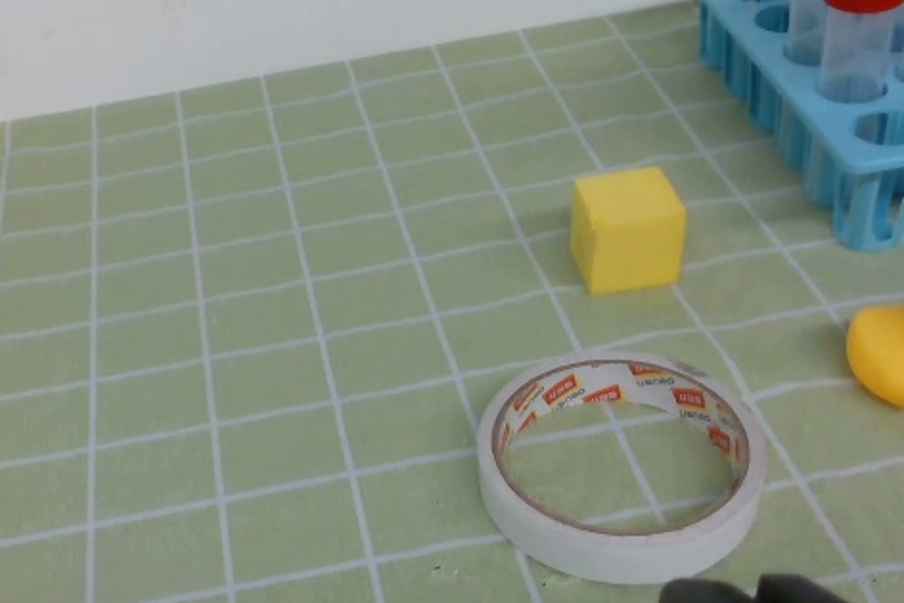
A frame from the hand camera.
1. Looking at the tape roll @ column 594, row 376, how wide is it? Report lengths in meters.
0.093
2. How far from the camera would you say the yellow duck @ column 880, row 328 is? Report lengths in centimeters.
42.5
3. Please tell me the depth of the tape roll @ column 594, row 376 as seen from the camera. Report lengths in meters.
0.439
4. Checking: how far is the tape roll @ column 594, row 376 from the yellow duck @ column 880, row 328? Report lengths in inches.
4.0
